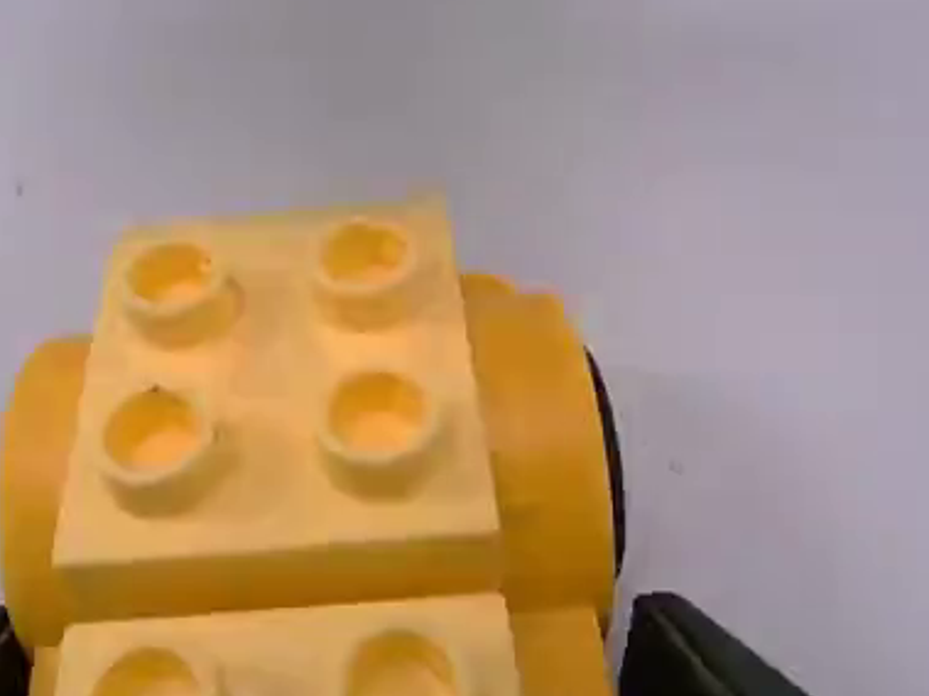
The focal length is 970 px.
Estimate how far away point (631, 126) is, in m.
0.151
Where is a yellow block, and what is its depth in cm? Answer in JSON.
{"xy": [533, 373], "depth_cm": 8.6}
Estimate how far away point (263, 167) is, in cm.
15.5
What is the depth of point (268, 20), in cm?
18.0
